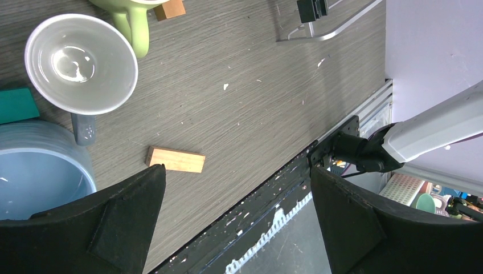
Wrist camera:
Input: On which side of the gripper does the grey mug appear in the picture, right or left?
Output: left
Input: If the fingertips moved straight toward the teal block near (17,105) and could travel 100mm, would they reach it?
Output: no
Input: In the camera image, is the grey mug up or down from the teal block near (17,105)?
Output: up
